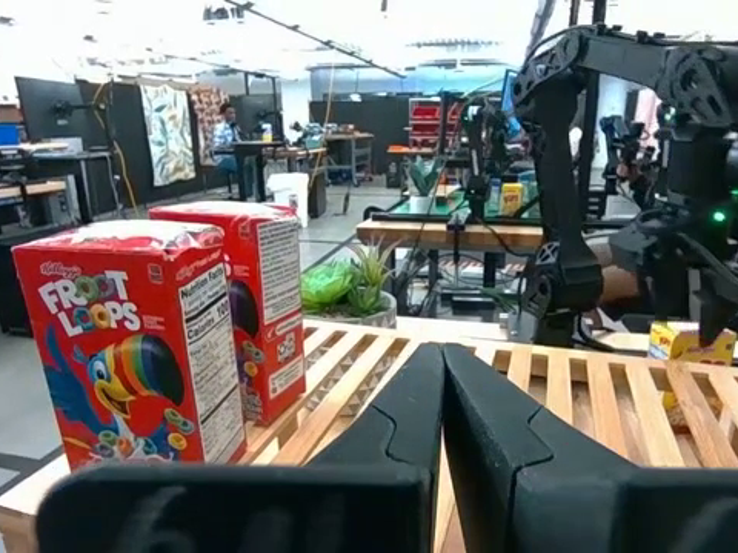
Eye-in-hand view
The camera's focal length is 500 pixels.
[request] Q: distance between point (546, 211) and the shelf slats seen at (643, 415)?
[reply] About 40.0cm, straight-line.
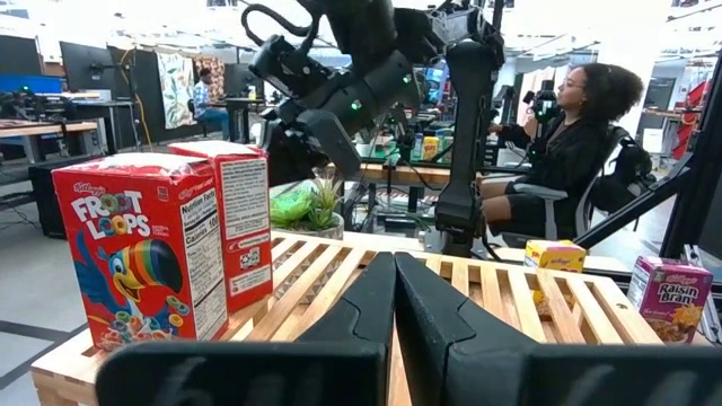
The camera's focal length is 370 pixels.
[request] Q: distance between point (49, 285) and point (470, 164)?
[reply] About 242.1cm, straight-line.
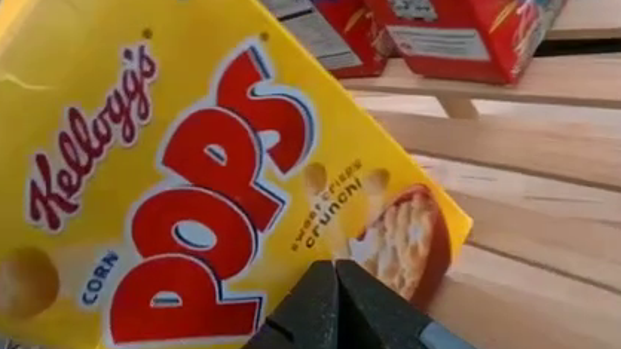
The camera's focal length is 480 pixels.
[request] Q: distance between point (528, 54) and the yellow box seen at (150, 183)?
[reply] About 12.8cm, straight-line.
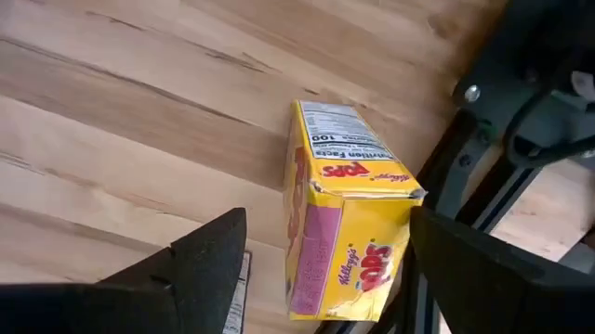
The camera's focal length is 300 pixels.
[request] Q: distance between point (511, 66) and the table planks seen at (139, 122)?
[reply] About 24.7cm, straight-line.
